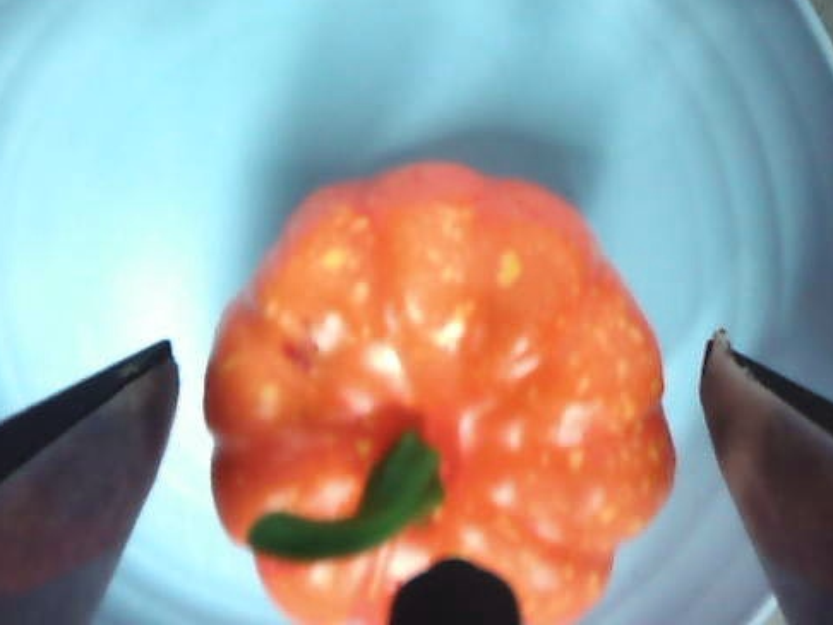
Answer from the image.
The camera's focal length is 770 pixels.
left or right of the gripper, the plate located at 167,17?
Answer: left
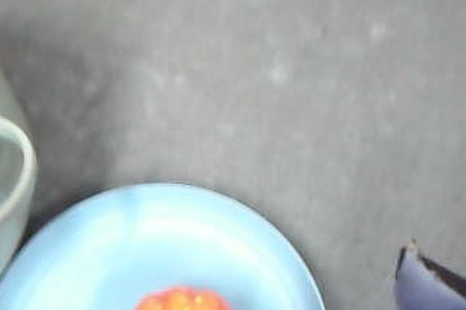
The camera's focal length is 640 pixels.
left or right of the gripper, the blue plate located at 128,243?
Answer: left
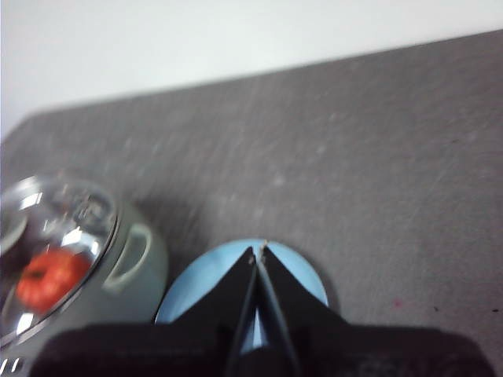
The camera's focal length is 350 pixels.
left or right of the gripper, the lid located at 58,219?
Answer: left
